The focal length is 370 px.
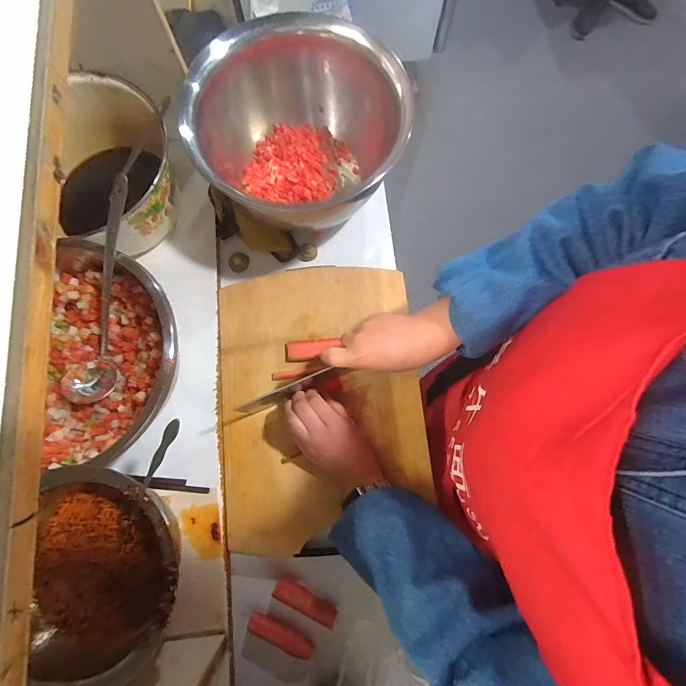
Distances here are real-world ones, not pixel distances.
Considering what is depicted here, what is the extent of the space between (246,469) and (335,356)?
21.2cm

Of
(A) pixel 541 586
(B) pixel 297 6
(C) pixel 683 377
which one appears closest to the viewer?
(C) pixel 683 377

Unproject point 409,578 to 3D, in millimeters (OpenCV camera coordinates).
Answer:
(62, 220, 344)

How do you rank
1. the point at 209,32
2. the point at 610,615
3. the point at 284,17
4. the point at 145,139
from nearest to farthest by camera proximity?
the point at 610,615, the point at 284,17, the point at 145,139, the point at 209,32

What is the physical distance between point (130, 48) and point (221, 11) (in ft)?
3.954

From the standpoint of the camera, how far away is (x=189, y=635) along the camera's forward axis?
17.69 inches

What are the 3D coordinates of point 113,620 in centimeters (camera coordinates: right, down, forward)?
(-26.4, 31.9, 42.2)

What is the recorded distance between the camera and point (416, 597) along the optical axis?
0.334 metres

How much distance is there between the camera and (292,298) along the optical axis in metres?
0.552

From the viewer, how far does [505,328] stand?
1.133 feet

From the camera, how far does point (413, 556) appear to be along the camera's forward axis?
1.174 feet

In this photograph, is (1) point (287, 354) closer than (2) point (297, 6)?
Yes

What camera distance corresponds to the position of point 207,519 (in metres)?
0.481

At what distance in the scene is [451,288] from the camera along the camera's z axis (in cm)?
35.2

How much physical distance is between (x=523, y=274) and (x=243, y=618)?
521mm

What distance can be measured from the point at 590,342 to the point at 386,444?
0.317m

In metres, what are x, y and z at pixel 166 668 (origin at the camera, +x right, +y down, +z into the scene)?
(-0.192, 0.355, 0.400)

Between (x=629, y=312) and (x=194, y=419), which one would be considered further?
(x=194, y=419)

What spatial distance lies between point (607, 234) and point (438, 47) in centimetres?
177.2

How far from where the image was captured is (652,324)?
207 millimetres

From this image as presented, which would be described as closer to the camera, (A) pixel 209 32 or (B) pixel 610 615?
(B) pixel 610 615

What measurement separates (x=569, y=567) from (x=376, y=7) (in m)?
1.943

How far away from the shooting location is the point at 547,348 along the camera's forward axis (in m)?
0.271
